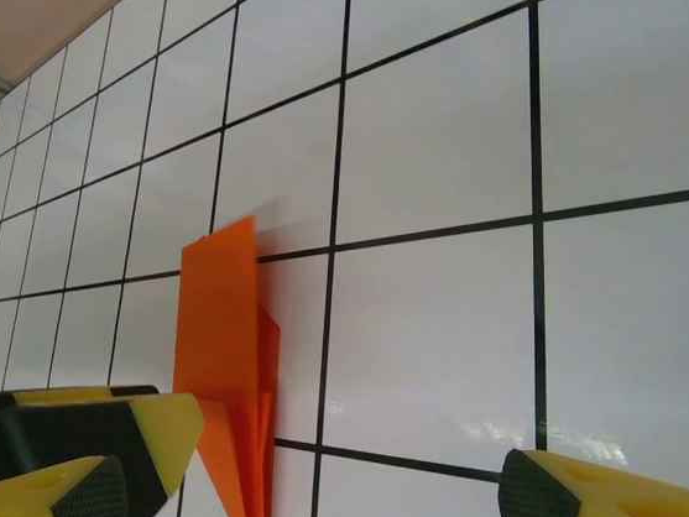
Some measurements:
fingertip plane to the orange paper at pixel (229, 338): 16.6 centimeters
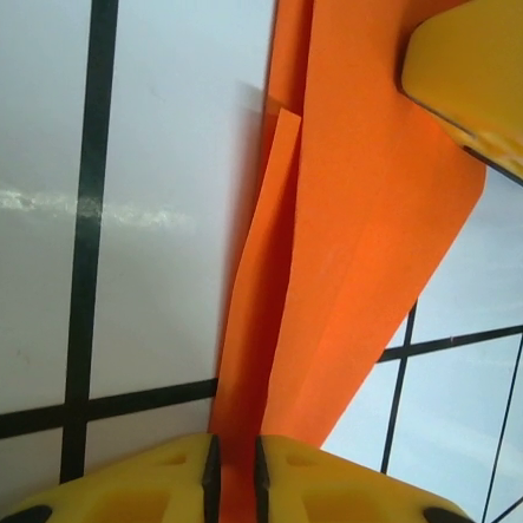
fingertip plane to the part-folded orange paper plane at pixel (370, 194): 4.0 centimeters
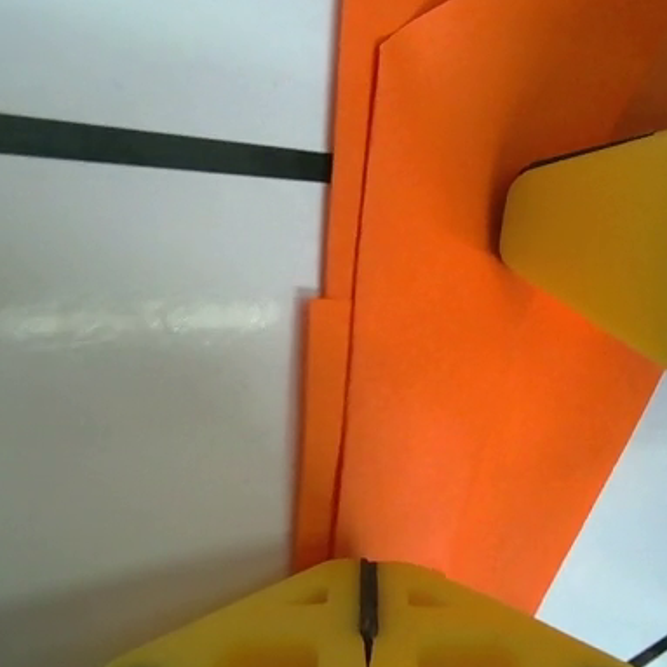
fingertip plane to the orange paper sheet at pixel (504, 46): 5.0 centimeters
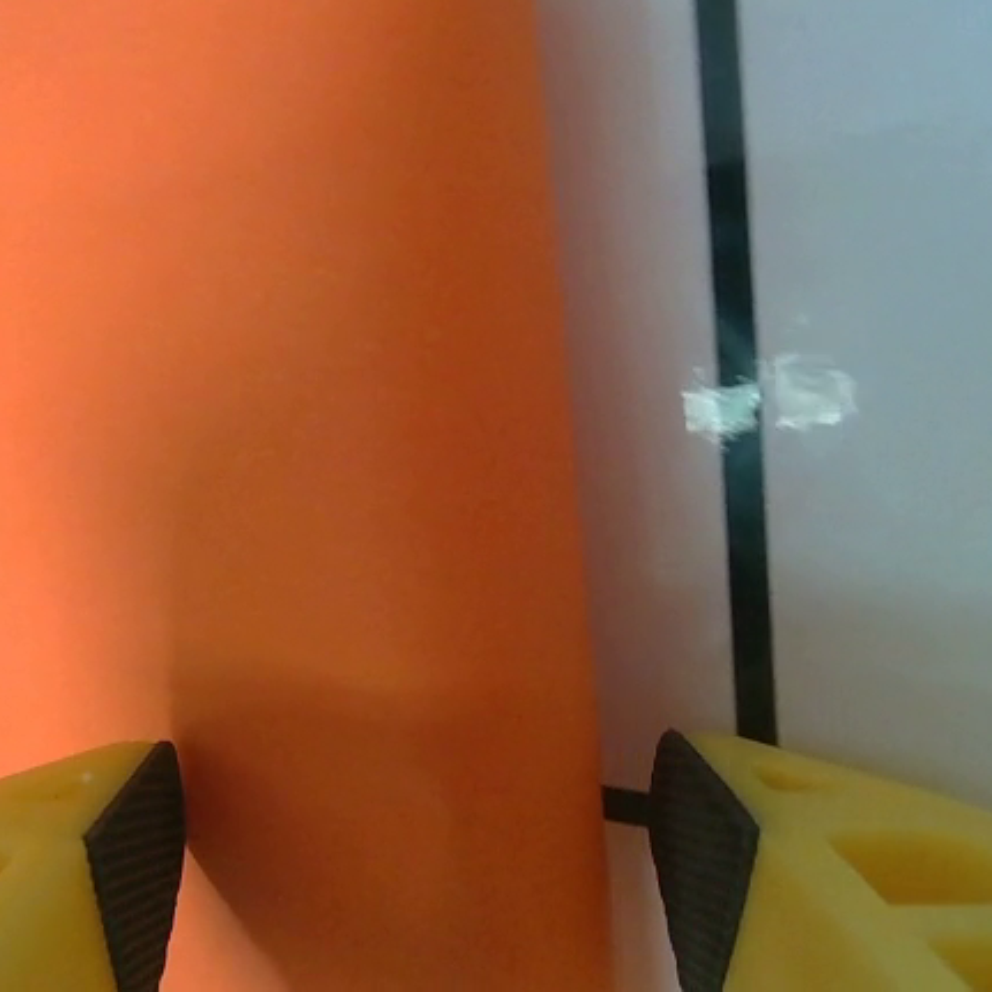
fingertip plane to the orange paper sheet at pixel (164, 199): 2.6 centimeters
